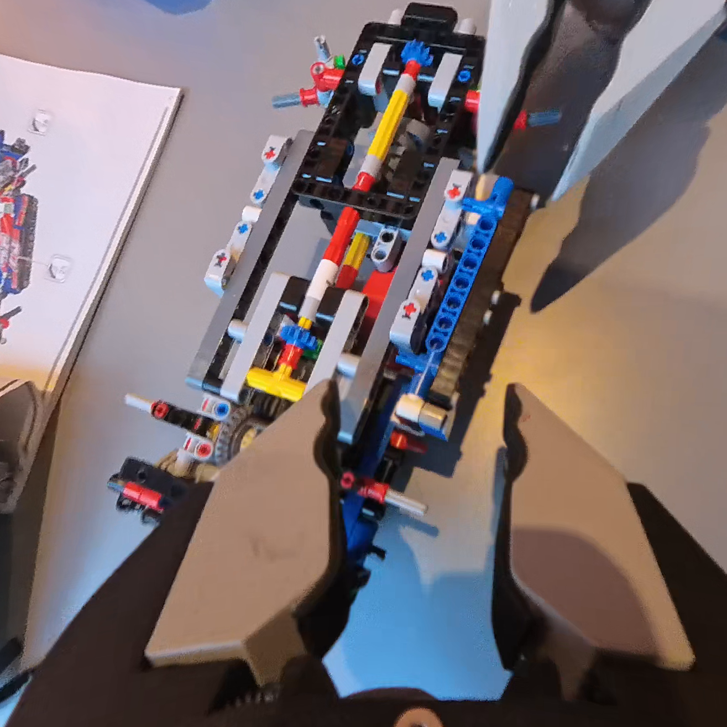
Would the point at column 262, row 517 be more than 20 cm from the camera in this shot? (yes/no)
No.
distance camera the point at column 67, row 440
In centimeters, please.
27.7 cm.
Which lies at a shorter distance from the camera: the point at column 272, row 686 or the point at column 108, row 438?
The point at column 272, row 686.
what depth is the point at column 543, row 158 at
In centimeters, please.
23.5 cm.
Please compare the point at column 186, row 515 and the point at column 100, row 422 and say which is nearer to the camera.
The point at column 186, row 515.
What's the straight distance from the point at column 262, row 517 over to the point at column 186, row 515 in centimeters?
1.4 cm.
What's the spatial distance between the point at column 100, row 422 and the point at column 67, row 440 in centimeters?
2.2 cm.
